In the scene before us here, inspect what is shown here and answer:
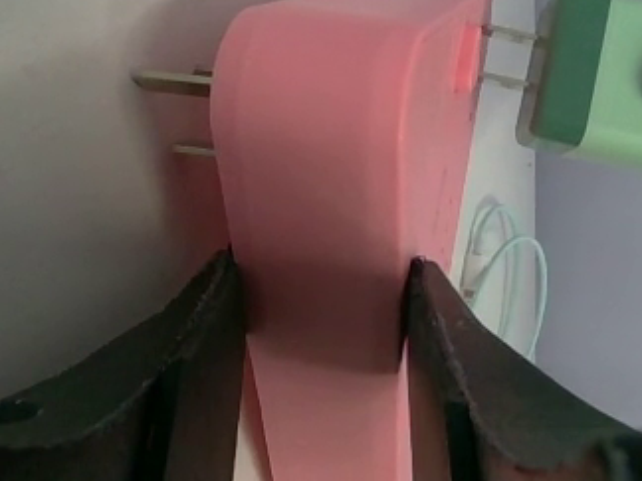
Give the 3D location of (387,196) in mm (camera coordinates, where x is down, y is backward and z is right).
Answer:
(-7, -120, 10)

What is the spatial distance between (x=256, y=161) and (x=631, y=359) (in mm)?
540

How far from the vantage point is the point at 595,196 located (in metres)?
0.54

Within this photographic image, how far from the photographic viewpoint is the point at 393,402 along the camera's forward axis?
0.15 m

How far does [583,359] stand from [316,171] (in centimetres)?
54.1

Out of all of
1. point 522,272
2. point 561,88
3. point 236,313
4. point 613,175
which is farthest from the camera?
point 613,175

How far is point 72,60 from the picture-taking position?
0.12m

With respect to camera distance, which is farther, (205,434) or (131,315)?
(131,315)

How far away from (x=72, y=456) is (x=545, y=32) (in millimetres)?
173

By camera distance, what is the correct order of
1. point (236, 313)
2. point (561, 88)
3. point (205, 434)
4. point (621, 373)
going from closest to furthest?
point (205, 434), point (236, 313), point (561, 88), point (621, 373)

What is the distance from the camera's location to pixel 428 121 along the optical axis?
0.14 m

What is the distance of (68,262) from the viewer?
0.12 m

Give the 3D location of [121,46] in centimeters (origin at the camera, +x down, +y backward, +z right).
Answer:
(-3.3, -13.0, -3.3)

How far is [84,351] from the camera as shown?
131 millimetres

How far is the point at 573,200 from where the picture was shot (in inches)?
21.59

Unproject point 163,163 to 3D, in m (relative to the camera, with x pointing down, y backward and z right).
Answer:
(-0.014, -0.144, -0.029)

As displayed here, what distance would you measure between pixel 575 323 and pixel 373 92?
52.7 cm

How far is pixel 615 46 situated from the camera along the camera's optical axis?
7.48 inches

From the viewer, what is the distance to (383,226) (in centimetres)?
12.4

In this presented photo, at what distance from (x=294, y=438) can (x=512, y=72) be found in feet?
0.83

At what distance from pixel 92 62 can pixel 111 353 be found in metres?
0.05

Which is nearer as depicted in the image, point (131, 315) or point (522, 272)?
point (131, 315)
